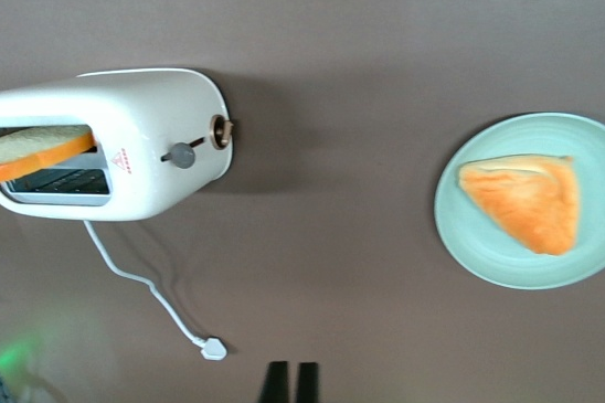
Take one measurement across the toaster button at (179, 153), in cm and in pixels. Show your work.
Physical size: about 2.5 cm
Endpoints: (169, 149), (195, 160)
Apparent size = sqrt((195 - 169)^2 + (160 - 149)^2) = 28 px
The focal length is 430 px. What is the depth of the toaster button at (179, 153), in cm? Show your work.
Distance from the camera = focal length * physical size / apparent size = 430 * 2.5 / 28 = 38.4 cm
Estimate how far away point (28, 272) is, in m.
0.73
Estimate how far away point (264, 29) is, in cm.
45.1
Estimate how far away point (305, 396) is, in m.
0.12
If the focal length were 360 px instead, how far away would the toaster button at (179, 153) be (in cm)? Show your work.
Distance from the camera = focal length * physical size / apparent size = 360 * 2.5 / 28 = 32.1 cm
